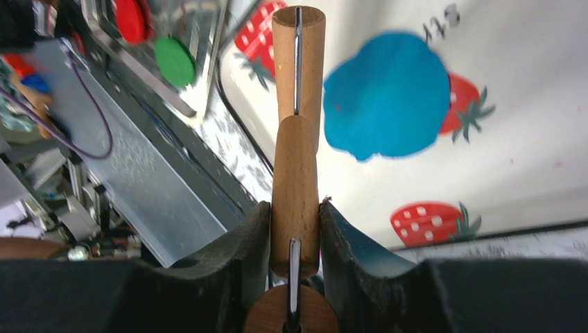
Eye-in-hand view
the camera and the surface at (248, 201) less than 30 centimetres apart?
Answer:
No.
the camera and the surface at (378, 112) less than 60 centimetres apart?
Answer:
Yes.
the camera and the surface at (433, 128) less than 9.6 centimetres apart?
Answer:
No.
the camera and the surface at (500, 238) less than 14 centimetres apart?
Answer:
No.
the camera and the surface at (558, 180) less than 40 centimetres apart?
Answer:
Yes.
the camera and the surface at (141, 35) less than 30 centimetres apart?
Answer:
No.
